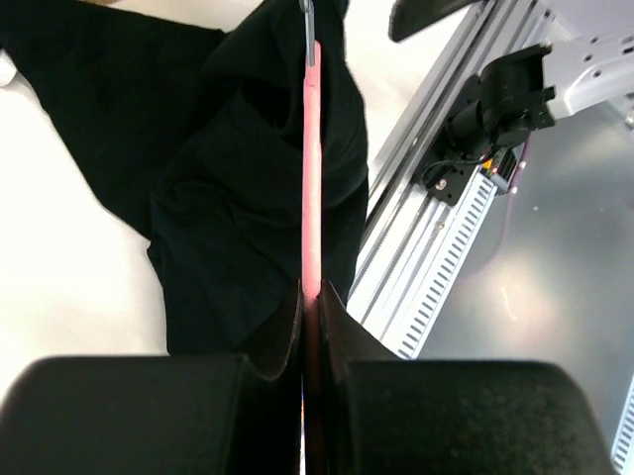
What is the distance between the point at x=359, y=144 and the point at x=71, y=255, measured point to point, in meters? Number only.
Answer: 0.299
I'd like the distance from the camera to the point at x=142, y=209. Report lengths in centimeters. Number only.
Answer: 38.1
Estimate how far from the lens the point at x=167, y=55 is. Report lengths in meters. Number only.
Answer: 0.403
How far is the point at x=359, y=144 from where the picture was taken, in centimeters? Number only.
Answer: 25.3
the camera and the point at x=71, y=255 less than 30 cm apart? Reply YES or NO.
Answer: NO
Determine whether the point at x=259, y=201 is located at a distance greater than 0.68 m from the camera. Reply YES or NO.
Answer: NO
